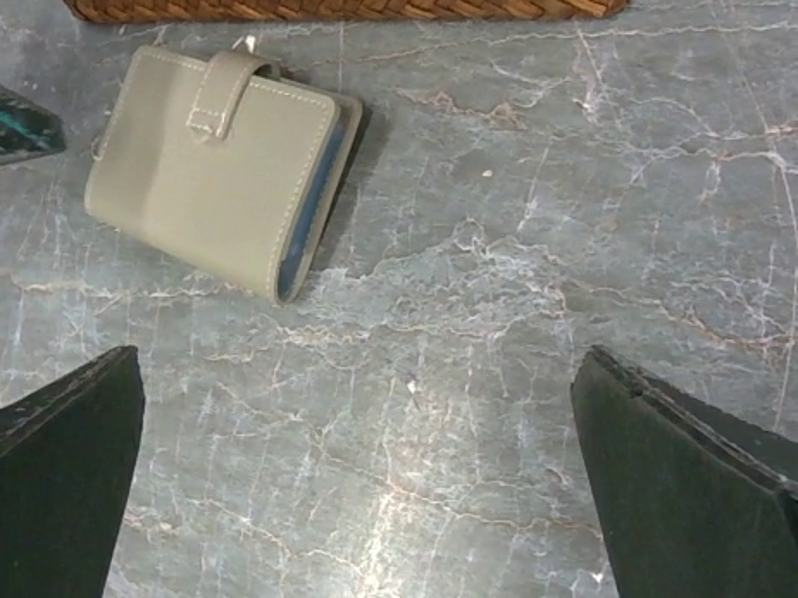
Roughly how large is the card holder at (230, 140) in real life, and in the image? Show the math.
Real span ≈ 8.0 cm
Edge pixels: (182, 261), (261, 59)
Apparent span = √((261 − 182)² + (261 − 59)²) = 217 px
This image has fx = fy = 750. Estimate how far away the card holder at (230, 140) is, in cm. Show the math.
Depth = focal length × real span / apparent span = 750 × 8.0 / 217 = 27.6 cm
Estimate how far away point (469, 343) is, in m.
0.240
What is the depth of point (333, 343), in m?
0.261
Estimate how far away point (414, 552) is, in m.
0.233
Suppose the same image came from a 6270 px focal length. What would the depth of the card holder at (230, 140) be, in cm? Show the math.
Depth = focal length × real span / apparent span = 6270 × 8.0 / 217 = 231.2 cm
